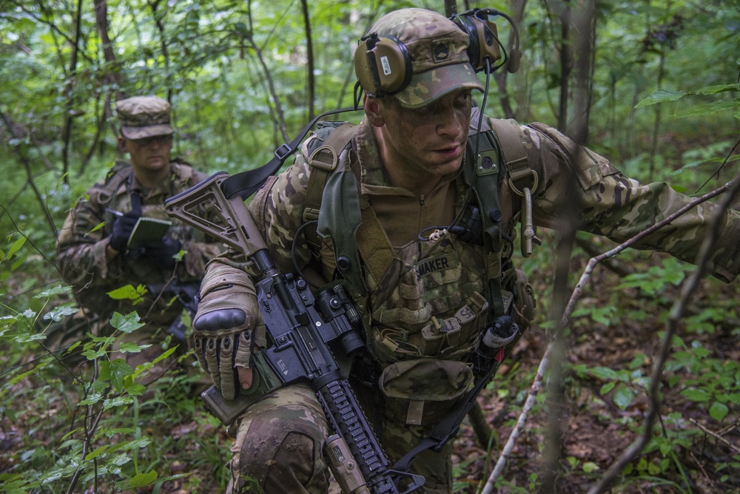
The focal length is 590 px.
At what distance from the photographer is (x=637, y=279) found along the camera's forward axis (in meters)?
3.78

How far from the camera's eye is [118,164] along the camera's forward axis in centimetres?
542

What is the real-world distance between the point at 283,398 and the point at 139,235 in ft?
8.28

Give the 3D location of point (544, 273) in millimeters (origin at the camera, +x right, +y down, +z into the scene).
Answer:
(1459, 226, 4926)

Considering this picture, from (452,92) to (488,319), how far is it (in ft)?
3.65

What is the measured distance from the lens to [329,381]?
103 inches

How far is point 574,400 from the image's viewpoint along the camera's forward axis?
3.66m

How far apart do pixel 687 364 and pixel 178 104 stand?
20.5 ft

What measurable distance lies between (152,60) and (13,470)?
356 centimetres

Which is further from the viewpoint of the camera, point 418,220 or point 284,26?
point 284,26

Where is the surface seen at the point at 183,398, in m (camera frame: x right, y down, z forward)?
(-1.35, 1.10, 4.26)

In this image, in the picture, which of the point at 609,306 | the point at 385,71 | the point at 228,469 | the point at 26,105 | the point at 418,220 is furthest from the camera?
the point at 26,105

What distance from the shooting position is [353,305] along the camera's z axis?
2791 millimetres

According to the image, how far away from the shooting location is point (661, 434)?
3.15m

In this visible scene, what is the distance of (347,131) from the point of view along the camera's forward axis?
285cm

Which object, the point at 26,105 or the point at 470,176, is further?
the point at 26,105

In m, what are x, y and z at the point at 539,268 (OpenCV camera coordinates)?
(1.42, 0.18, 4.93)

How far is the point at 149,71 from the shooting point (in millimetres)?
5012

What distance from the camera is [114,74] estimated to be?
5.79 metres

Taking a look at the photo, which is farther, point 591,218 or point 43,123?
point 43,123

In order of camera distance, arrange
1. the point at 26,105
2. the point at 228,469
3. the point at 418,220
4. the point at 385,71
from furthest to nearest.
1. the point at 26,105
2. the point at 228,469
3. the point at 418,220
4. the point at 385,71

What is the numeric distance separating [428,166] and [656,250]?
1038mm

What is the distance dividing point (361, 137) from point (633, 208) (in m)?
1.25
